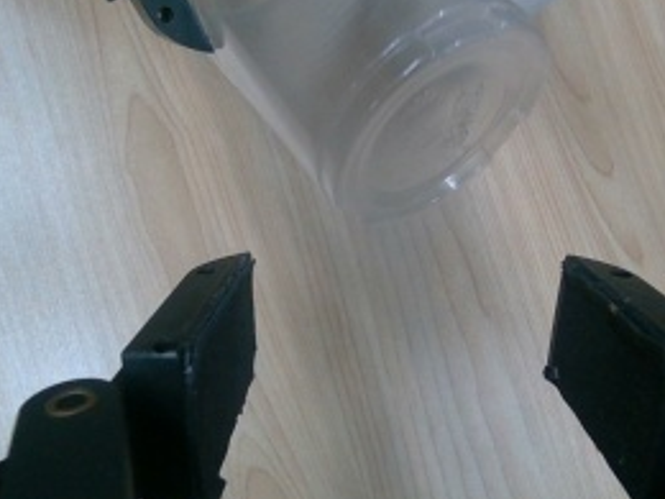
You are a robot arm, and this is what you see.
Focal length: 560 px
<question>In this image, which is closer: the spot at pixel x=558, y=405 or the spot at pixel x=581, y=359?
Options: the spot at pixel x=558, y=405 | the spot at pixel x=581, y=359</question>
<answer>the spot at pixel x=581, y=359</answer>
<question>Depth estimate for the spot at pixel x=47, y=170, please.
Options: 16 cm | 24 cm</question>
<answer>24 cm</answer>
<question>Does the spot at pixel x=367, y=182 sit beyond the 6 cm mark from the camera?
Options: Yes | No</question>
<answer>Yes</answer>
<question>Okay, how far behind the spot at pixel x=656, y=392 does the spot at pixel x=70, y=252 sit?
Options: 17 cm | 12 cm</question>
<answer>17 cm</answer>
